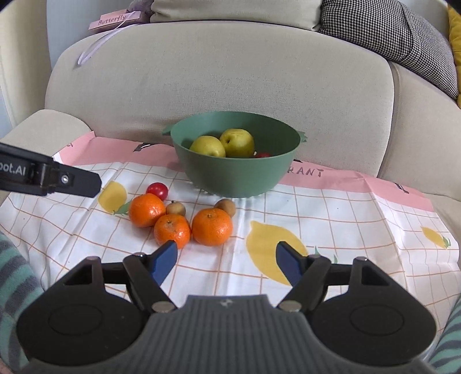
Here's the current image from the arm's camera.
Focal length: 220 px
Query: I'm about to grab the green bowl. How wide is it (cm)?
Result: 15.4
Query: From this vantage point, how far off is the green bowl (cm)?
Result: 25.2
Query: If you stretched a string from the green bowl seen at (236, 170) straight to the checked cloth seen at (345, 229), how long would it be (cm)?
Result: 18.1
